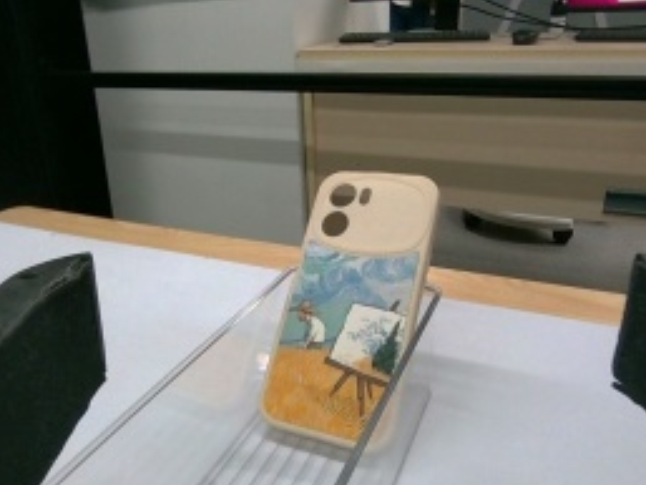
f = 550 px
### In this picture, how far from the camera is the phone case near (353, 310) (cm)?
32.2 centimetres

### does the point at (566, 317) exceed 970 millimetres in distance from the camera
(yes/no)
no

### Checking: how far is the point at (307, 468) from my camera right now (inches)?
11.4 inches

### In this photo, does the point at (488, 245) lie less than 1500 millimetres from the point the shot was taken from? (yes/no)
no

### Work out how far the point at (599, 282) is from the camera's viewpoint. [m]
1.782 metres

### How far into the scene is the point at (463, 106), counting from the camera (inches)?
55.3 inches

